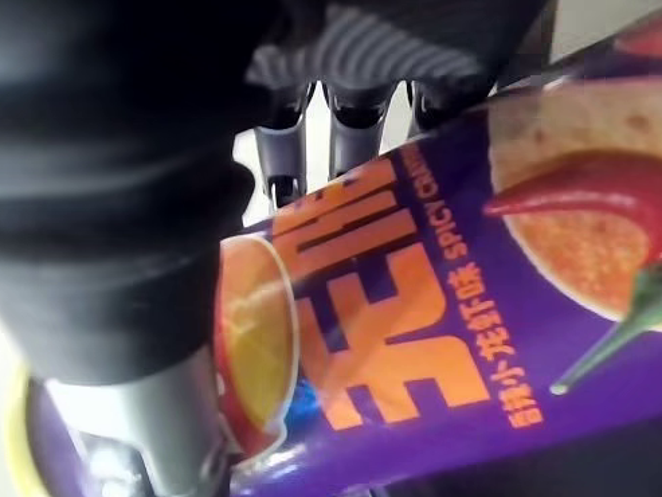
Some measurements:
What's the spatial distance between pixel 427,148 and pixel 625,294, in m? 0.046 metres
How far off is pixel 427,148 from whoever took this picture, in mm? 92 millimetres
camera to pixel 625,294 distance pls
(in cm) 7.7 centimetres
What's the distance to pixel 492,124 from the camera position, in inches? 3.5 inches
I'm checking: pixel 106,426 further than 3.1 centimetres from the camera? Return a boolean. True
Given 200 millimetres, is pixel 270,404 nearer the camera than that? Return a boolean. True
